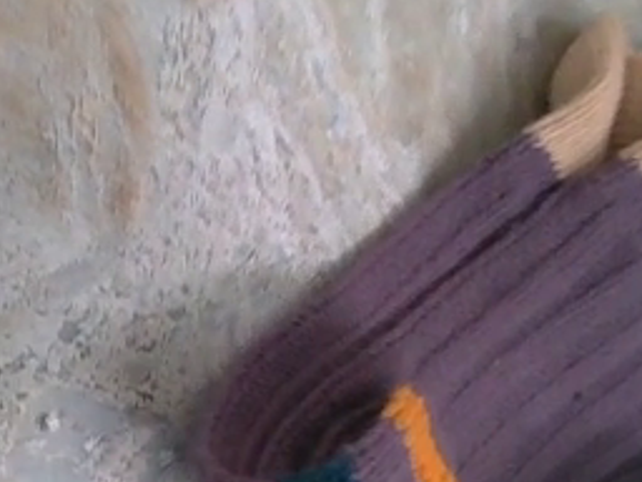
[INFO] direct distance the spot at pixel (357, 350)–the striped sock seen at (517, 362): 4 cm
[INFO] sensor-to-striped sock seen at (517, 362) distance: 17 cm
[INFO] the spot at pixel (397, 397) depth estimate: 13 cm
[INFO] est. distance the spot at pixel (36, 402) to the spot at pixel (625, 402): 12 cm
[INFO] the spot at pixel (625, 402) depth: 19 cm
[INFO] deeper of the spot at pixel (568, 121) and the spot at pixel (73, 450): the spot at pixel (568, 121)
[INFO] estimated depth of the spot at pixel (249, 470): 13 cm
